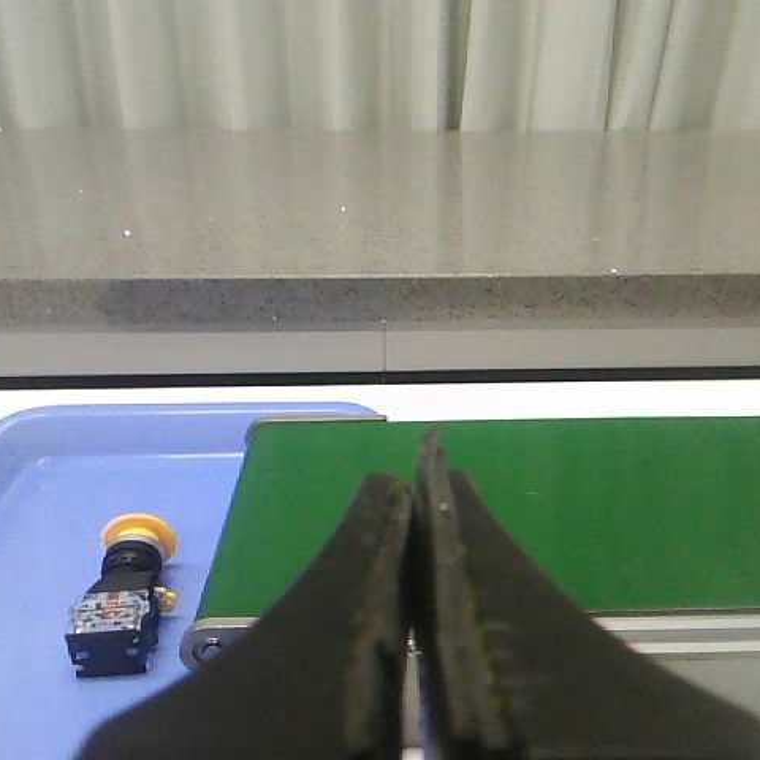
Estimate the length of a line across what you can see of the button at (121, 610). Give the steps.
True size: about 8.3 cm
Opposite edges: (94, 676), (160, 519)
Apparent size = sqrt((160 - 94)^2 + (676 - 519)^2) = 170 px
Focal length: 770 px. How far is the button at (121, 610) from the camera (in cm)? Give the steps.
Depth = focal length * true size / apparent size = 770 * 8.3 / 170 = 37.6 cm
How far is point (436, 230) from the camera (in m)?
0.690
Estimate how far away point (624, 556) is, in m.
0.345
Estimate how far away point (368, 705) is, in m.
0.066
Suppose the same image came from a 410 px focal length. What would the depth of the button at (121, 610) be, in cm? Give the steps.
Depth = focal length * true size / apparent size = 410 * 8.3 / 170 = 20.0 cm
